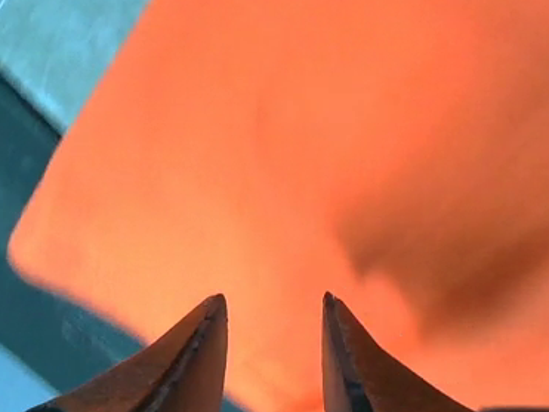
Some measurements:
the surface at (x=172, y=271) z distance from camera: 23 cm
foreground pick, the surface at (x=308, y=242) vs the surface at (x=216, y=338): The surface at (x=216, y=338)
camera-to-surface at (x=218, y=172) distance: 20 cm
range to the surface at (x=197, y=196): 21 cm
